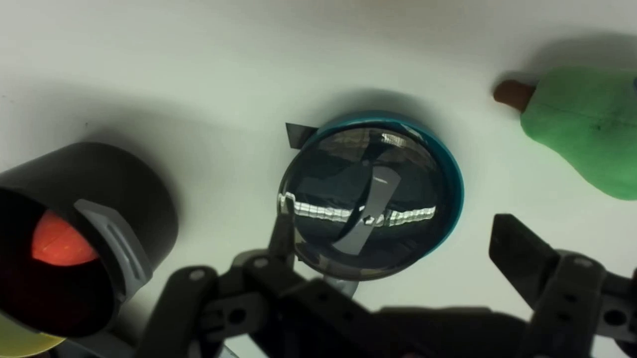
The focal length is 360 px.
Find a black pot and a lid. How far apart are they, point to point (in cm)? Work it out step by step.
Black pot: pixel (89, 182), depth ≈ 21.9 cm
Lid: pixel (366, 184), depth ≈ 23.1 cm
Gap in the image plane ≈ 16.7 cm
Depth gap = 23.1 − 21.9 = 1.2 cm
Total distance = √(gap in the image plane² + depth gap²) = √(16.7² + 1.2²) = 16.7 cm
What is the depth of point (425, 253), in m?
0.246
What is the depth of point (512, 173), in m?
0.248
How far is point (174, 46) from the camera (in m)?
0.233
